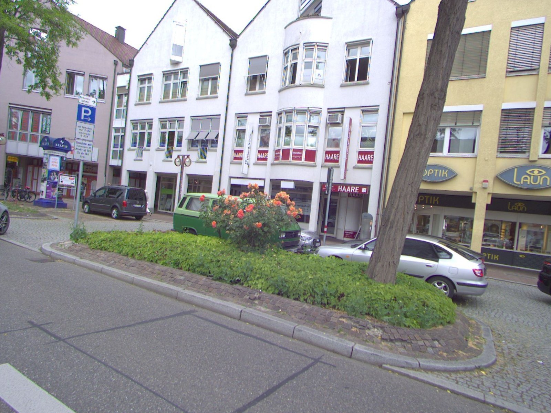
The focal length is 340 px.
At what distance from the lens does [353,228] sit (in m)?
20.4

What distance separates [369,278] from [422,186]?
5.88 ft

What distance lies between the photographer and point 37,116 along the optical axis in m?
29.1

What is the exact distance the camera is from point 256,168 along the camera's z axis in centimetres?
2074

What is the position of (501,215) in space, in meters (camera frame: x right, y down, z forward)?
(10.86, 0.41, 16.47)

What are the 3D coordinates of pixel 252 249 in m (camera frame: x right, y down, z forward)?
(-0.46, 0.84, 6.82)

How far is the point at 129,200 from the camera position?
18599 millimetres

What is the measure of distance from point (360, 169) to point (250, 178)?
670 cm

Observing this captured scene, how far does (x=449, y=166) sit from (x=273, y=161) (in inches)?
365

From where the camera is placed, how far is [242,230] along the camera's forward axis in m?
7.15

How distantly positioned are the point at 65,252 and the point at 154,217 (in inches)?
598

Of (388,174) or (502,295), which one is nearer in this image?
(502,295)

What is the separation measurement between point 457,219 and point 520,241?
2.85 metres

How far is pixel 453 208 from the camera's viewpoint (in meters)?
17.5

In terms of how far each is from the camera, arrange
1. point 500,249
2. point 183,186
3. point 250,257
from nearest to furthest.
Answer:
1. point 250,257
2. point 500,249
3. point 183,186

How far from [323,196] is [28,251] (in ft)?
55.4

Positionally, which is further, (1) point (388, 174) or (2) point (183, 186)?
(2) point (183, 186)

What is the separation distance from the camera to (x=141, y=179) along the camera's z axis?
109 feet

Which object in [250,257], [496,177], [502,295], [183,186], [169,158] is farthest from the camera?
[169,158]

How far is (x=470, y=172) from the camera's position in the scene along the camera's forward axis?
15104 mm

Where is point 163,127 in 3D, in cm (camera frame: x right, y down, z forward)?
(-854, -580, 2604)

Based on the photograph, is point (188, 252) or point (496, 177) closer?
point (188, 252)

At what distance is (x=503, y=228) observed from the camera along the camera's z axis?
68.7 feet
